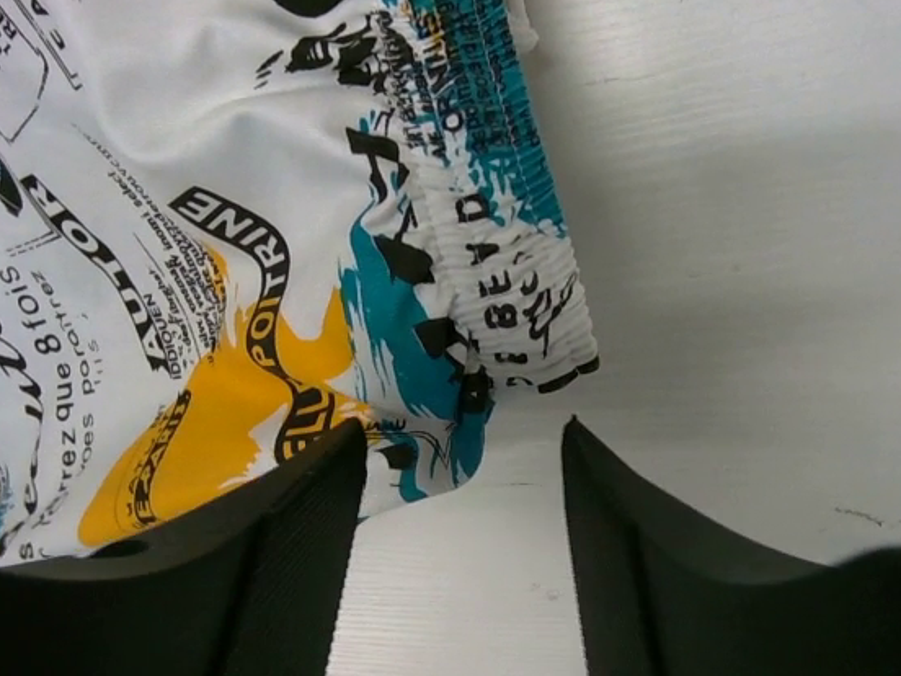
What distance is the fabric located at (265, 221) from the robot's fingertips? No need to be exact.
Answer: The gap between the jaw tips and the fabric located at (265, 221) is about 7 cm.
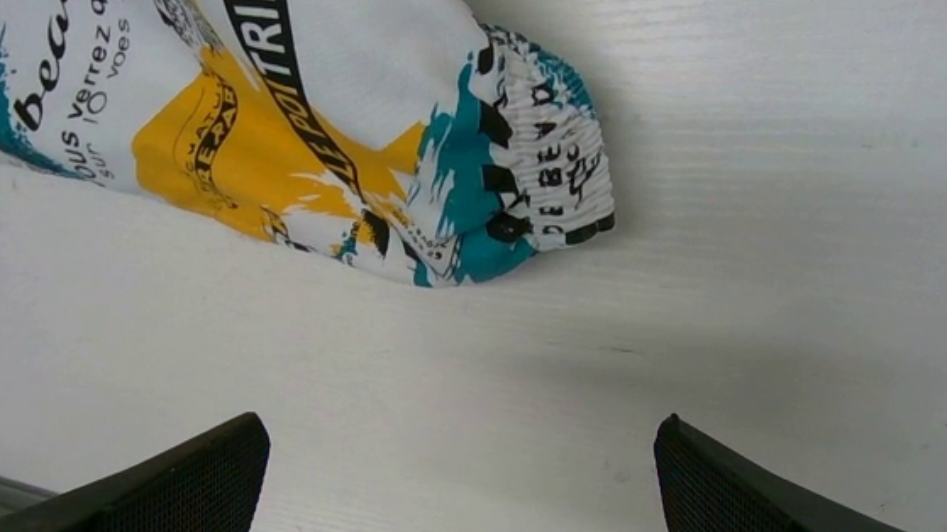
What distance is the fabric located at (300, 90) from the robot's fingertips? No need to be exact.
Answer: The gap between the jaw tips and the fabric located at (300, 90) is about 10 cm.
